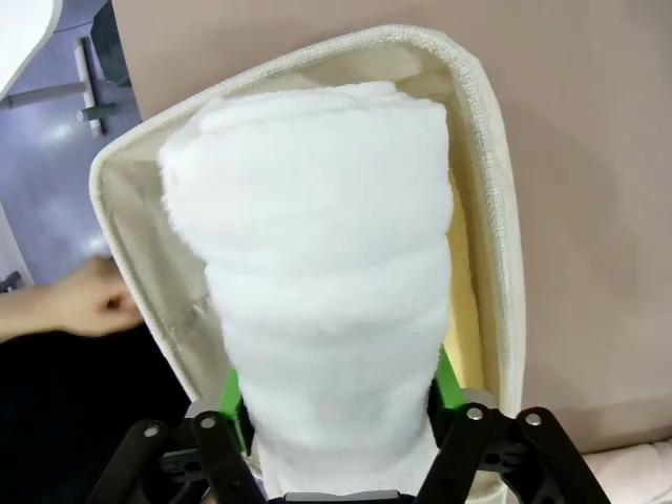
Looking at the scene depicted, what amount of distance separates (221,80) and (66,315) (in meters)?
0.302

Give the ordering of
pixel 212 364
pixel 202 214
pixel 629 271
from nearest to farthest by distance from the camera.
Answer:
pixel 202 214 → pixel 629 271 → pixel 212 364

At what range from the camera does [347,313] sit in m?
0.087

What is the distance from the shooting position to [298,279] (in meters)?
0.084

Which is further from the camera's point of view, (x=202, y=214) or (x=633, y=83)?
(x=633, y=83)

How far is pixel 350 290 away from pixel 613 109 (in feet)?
0.751

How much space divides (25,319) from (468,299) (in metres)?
0.450

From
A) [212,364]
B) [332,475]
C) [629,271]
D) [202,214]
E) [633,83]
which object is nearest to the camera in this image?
[202,214]

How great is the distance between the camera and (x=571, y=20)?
0.173 m

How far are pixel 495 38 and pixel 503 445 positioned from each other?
0.738ft

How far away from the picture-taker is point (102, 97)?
1.273 m

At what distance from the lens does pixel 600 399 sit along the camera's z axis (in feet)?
0.875

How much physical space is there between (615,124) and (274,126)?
0.776ft

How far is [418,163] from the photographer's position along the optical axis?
0.084m

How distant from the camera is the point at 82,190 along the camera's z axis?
151.4 centimetres

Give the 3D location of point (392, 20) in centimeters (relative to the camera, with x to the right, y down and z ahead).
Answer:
(3.8, -15.4, 21.1)

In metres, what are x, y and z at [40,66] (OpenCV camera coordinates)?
(-1.416, -0.925, 1.264)

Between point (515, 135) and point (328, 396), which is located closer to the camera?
point (328, 396)

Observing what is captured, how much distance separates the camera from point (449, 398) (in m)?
0.104

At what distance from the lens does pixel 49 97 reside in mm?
1074

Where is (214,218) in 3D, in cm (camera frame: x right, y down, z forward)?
(-2.6, -0.9, 8.0)

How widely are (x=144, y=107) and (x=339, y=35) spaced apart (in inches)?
7.60
